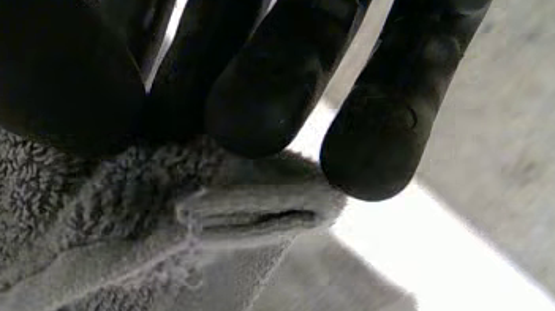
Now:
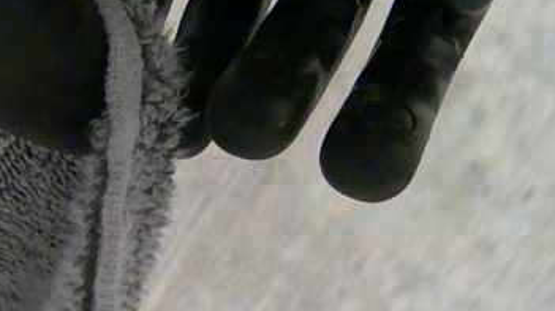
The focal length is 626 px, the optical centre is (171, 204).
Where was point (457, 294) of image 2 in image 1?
out of view
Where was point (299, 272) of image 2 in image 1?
out of view
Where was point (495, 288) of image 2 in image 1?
out of view
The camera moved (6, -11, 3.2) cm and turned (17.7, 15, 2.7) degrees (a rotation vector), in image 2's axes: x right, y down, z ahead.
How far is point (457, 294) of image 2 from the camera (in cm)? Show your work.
Match in image 1: out of view, so can't triangulate
Depth ≈ 54.5 cm
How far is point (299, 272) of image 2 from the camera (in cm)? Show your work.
Match in image 1: out of view, so can't triangulate
Depth ≈ 60.6 cm
